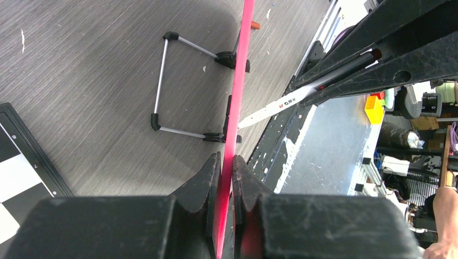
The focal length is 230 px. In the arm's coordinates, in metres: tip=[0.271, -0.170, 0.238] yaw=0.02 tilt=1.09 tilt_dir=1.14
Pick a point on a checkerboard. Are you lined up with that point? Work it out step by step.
Checkerboard: at (32, 183)
Going straight down, the gripper lands at: (123, 150)
Error right in the image ≈ -0.096 m
Error up in the image ≈ -0.032 m
Image right, in the arm's axes = (cos(yaw), sin(yaw)) = (cos(0.02), sin(0.02)) = (1.000, 0.020)
Image up, in the arm's axes = (-sin(yaw), cos(yaw)) = (-0.020, 1.000)
Move = error right × image right + error up × image up = -0.096 × (1.000, 0.020) + (-0.032) × (-0.020, 1.000) = (-0.095, -0.034) m
Goal = tip + move = (0.271, -0.170) + (-0.095, -0.034) = (0.176, -0.204) m
Distance to move = √((-0.095)² + (-0.034)²) = 0.101 m
Lined up (within 0.02 m)? 0.101 ≥ 0.02, so no
